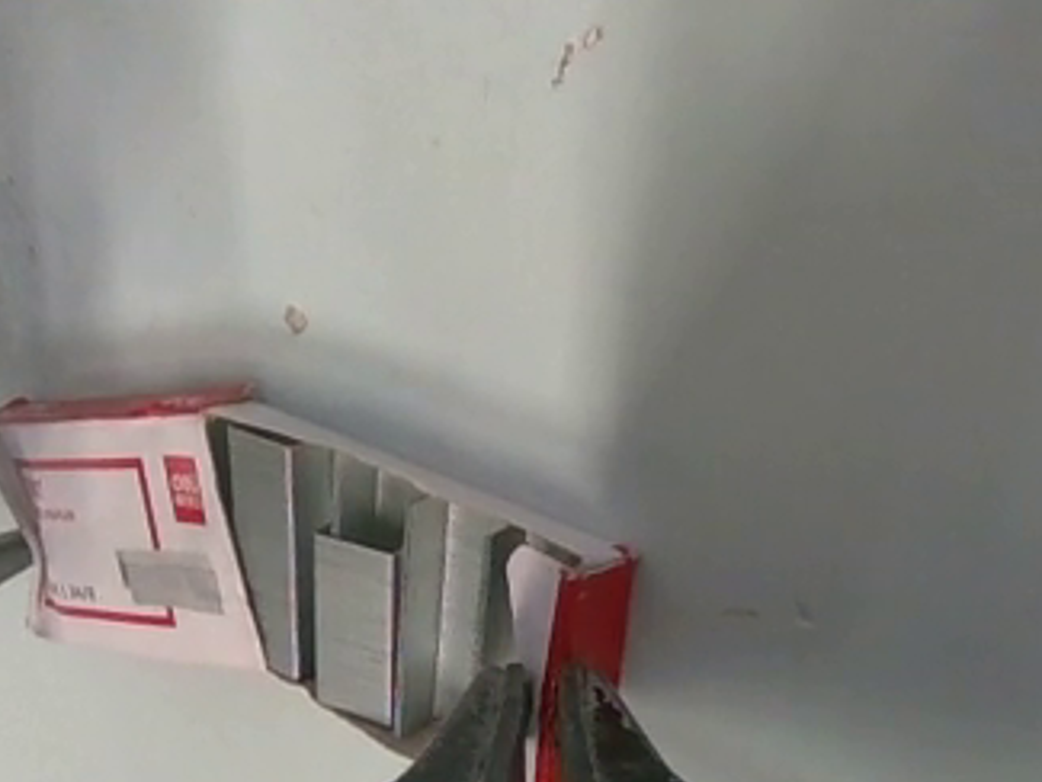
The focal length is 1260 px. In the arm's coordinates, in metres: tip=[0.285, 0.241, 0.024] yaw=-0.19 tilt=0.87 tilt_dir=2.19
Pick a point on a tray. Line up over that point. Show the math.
Tray: pixel (591, 642)
Going straight down, the gripper lands at: (574, 654)
Gap right in the image ≈ 0.007 m
Gap up in the image ≈ 0.005 m
Image right, in the arm's axes = (cos(yaw), sin(yaw)) = (cos(-0.19), sin(-0.19)) = (0.982, -0.189)
Image up, in the arm's axes = (-sin(yaw), cos(yaw)) = (0.189, 0.982)
Move = gap right × image right + gap up × image up = 0.007 × (0.982, -0.189) + 0.005 × (0.189, 0.982) = (0.008, 0.004) m
New position = tip + move = (0.285, 0.241) + (0.008, 0.004) = (0.293, 0.245) m
Distance to move = √(0.008² + 0.004²) = 0.009 m
Lined up to begin with (within 0.02 m)? 0.009 < 0.02, so yes
